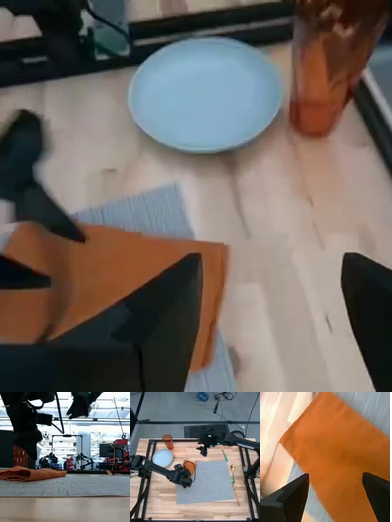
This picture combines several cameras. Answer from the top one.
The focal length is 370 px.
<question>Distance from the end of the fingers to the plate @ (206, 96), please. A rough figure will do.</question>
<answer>43 cm</answer>
